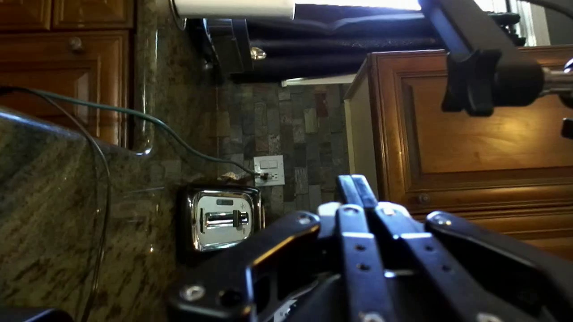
how far away is the spot at pixel (x=114, y=15) from the camera in this shot
Report lengths in centimetres. No need to be exact.
66 cm
quick q: the spot at pixel (x=157, y=98) under 100 cm from the cam? True or false?
True
Estimate the extra distance from the camera to the spot at pixel (x=215, y=72) compared with the spot at pixel (x=391, y=130). Report lengths in centimetres. No need to be exact.
40 cm
What's the distance to the spot at pixel (x=97, y=184) from the camera position? Report lengths in centimetres. No need to be exact.
41 cm
